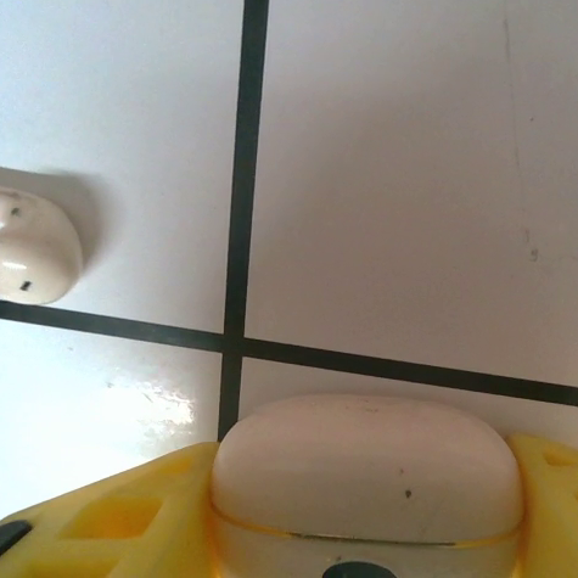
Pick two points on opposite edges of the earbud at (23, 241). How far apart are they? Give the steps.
Actual span ~ 1.9 cm
Opposite edges: (23, 192), (23, 302)
Span in the image = 302 - 192 = 110 px
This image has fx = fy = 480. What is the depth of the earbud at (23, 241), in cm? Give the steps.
Distance = focal length * actual span / span in the image = 480 * 1.9 / 110 = 8.3 cm
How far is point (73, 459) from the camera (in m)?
0.10
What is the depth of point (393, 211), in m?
0.08
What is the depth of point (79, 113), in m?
0.08
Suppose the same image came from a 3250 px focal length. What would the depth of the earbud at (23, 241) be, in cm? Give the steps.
Distance = focal length * actual span / span in the image = 3250 * 1.9 / 110 = 56.1 cm
